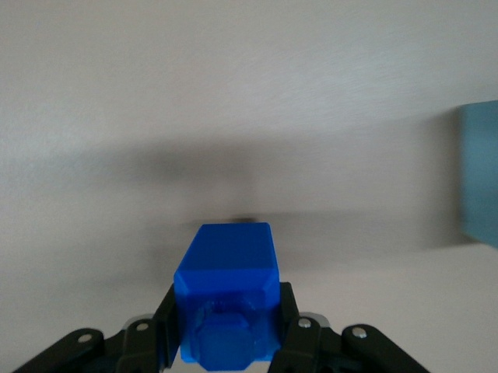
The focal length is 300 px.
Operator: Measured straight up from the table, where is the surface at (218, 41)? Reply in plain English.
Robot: It's 0 millimeters up.
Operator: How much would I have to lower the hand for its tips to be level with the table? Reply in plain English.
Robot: I'd estimate 67 millimeters.
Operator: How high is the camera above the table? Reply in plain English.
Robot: The camera is at 209 millimeters.
